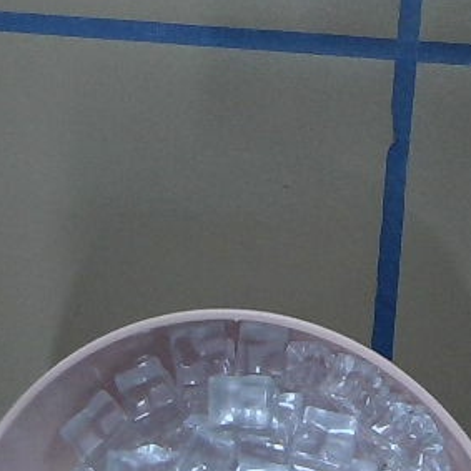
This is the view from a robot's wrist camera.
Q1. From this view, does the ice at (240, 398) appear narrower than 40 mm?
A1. yep

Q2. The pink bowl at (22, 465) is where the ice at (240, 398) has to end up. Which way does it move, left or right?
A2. left

